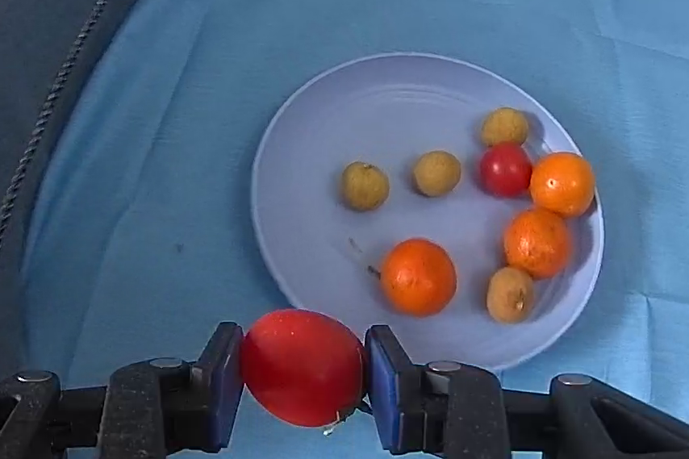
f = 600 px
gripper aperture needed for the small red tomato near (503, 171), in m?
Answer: roughly 0.033 m
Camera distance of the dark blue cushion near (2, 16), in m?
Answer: I'd estimate 0.263 m.
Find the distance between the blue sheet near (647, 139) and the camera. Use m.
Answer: Close to 0.377 m.
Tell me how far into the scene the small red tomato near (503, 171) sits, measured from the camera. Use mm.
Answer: The camera is 331 mm from the small red tomato near (503, 171).
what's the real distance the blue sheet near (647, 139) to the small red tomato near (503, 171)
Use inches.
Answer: ~5.5 in
